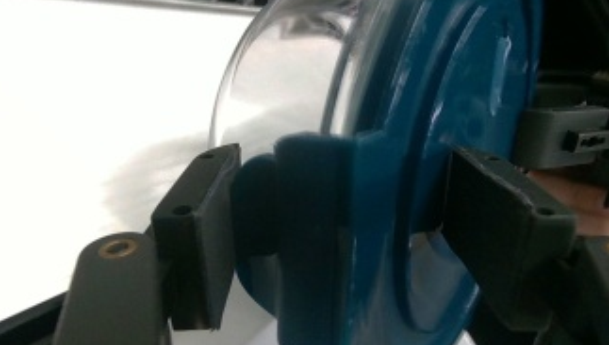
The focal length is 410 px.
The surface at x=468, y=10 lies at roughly 4 inches from the camera.
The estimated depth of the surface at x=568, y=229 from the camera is 3 inches.
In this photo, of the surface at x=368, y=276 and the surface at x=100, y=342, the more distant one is the surface at x=368, y=276.
